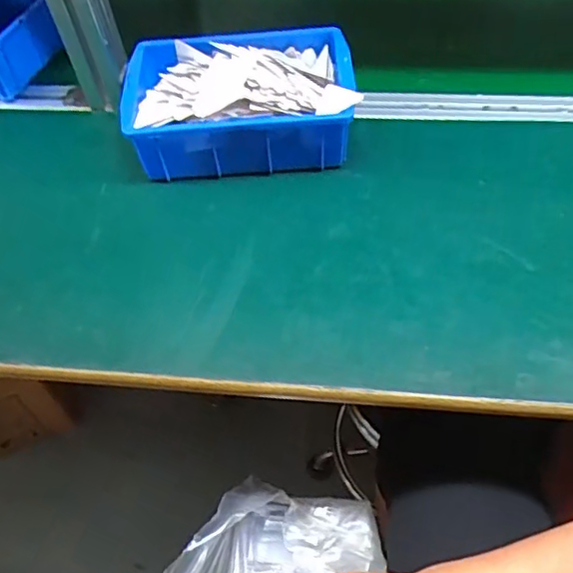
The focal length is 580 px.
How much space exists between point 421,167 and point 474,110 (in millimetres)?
104

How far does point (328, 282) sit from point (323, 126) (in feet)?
0.442

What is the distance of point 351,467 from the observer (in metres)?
1.009

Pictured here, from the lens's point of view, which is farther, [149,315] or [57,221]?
[57,221]

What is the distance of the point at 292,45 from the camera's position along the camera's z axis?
0.560m

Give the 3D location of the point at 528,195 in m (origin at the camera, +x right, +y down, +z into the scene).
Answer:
(0.211, -0.080, 0.506)

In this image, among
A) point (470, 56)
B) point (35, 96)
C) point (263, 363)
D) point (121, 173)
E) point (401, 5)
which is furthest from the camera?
point (470, 56)

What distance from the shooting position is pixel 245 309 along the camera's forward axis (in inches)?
18.15

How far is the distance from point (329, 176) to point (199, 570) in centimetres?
37.5

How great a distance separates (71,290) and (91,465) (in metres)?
0.701

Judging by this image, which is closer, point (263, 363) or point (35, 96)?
point (263, 363)

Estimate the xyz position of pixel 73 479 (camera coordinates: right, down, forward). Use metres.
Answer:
(-0.393, 0.356, 1.072)

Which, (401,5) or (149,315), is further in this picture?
(401,5)

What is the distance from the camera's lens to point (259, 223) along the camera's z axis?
1.676 ft

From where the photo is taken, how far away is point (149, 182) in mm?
540

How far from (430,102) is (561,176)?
0.499ft

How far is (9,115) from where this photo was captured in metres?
0.614

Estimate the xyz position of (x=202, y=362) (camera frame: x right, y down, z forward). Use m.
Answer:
(-0.063, 0.057, 0.433)

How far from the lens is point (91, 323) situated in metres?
0.455

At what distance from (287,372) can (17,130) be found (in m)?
0.399

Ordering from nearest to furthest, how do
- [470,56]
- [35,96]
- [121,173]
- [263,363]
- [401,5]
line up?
[263,363]
[121,173]
[35,96]
[401,5]
[470,56]

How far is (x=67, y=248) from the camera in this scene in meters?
0.503

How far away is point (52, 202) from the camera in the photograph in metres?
0.538
